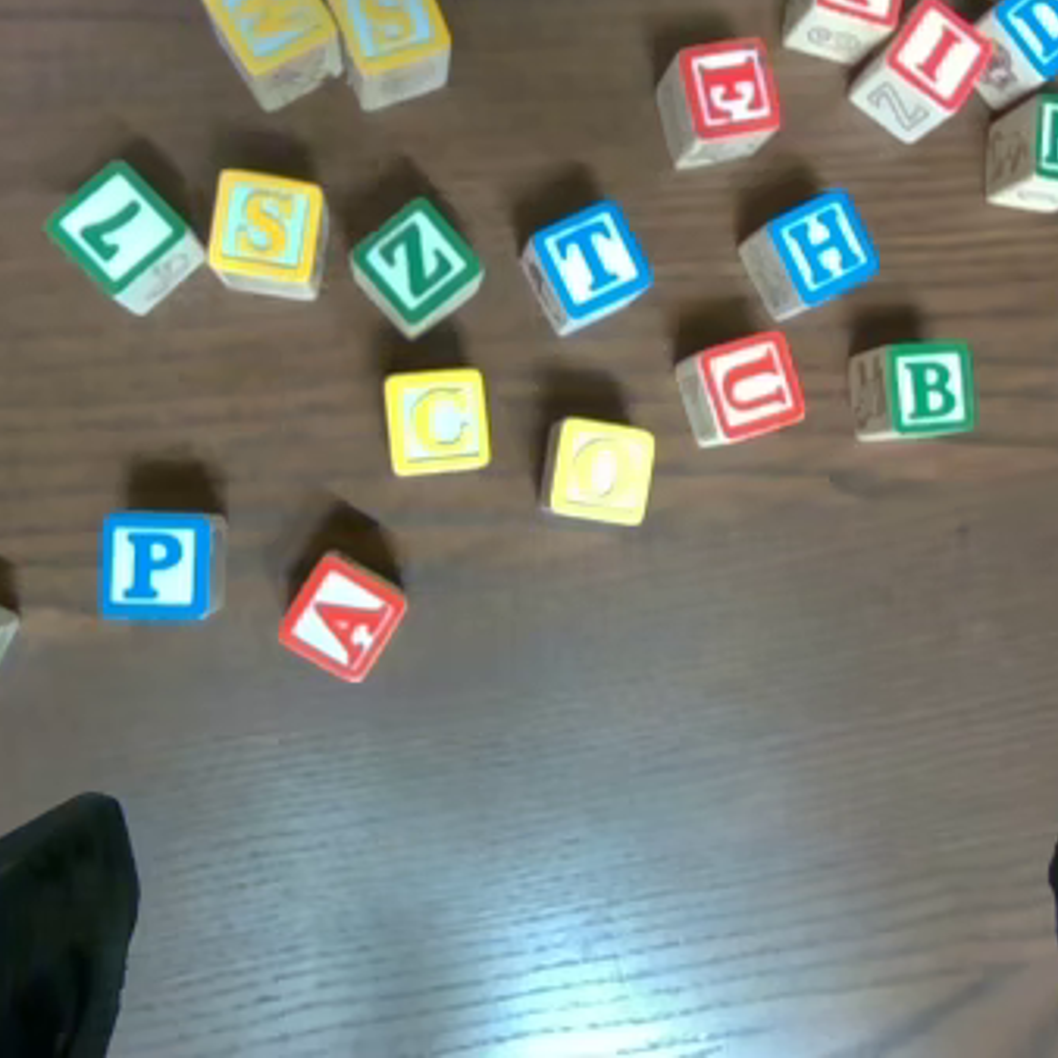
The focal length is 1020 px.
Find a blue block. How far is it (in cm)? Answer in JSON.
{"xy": [158, 546], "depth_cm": 29.7}
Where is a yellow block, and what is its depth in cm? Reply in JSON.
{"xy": [436, 402], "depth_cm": 31.1}
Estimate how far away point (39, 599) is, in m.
0.320
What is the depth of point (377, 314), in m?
0.338
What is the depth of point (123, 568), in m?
0.295
